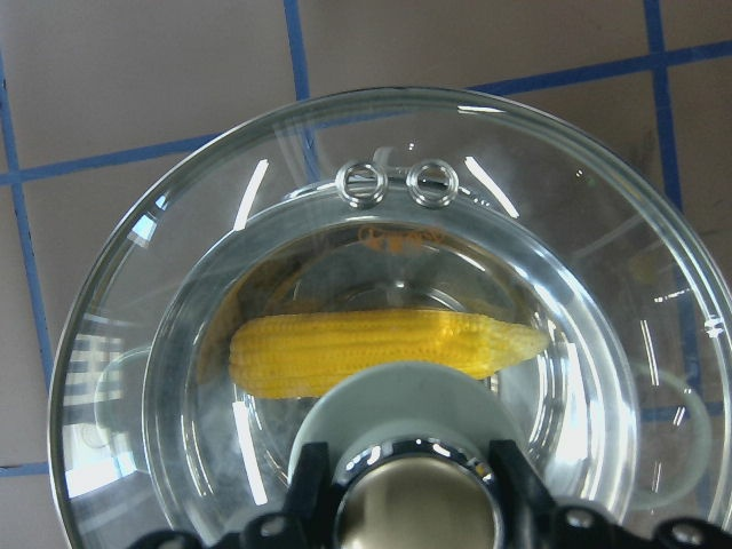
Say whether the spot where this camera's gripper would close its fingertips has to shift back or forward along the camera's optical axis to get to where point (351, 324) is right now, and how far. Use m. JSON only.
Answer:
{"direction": "forward", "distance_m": 0.102}

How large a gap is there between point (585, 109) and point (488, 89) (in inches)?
2.58

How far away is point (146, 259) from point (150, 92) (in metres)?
0.24

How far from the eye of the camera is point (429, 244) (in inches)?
9.57

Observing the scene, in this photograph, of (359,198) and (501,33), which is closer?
(359,198)

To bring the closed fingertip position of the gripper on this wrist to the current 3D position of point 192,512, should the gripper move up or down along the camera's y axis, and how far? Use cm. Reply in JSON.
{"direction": "down", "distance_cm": 4.6}

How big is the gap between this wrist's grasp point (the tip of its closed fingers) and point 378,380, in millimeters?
28

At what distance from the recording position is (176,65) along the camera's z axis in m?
0.40

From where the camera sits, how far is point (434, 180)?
217mm

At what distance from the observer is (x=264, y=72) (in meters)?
0.39

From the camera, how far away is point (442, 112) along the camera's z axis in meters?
0.21

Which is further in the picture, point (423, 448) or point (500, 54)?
point (500, 54)

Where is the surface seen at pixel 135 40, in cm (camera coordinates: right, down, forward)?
(-18.0, -17.5, 40.0)

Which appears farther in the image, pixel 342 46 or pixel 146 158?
pixel 146 158

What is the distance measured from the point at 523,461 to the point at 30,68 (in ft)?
1.53

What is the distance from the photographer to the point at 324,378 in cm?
26.1

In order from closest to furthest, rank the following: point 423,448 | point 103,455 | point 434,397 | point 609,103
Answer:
point 423,448, point 434,397, point 103,455, point 609,103

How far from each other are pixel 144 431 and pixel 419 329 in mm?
130

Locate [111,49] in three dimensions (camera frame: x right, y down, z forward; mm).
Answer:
(-200, -170, 404)

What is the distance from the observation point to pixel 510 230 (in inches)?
9.04

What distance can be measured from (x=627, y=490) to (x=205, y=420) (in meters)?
0.19

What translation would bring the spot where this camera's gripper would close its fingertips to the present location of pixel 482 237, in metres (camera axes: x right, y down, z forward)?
(0.038, -0.075, 0.076)

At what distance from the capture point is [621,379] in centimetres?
22.6

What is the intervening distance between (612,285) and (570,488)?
0.311ft

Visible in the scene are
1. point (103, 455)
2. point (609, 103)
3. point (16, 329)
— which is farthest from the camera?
point (16, 329)

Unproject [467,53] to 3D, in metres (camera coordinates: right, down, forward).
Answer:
(0.065, -0.151, 0.365)

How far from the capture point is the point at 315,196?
0.738 ft
